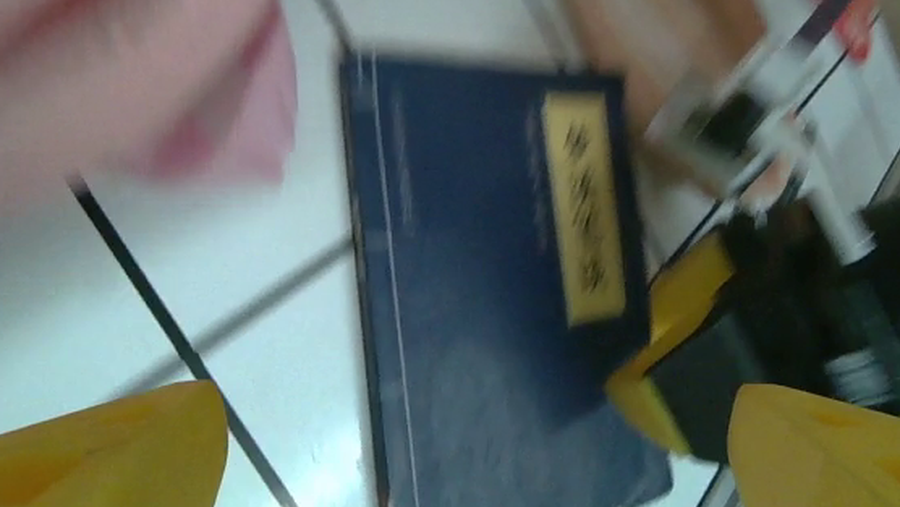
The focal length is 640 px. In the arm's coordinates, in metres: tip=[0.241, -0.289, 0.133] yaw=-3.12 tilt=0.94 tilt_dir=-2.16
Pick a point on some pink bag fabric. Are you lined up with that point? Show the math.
Pink bag fabric: at (136, 7)
Going straight down, the gripper lands at: (224, 383)
Offset right in the picture ≈ -0.044 m
Offset up in the picture ≈ 0.078 m
Picture right, in the arm's axes = (cos(yaw), sin(yaw)) = (cos(-3.12), sin(-3.12)) = (-1.000, -0.022)
Picture up, in the arm's axes = (-sin(yaw), cos(yaw)) = (0.022, -1.000)
Move = offset right × picture right + offset up × picture up = -0.044 × (-1.000, -0.022) + 0.078 × (0.022, -1.000) = (0.046, -0.077) m
Goal = tip + move = (0.241, -0.289) + (0.046, -0.077) = (0.287, -0.366) m
Distance to move = √(0.046² + (-0.077)²) = 0.090 m
Lined up (within 0.02 m)? 0.090 ≥ 0.02, so no
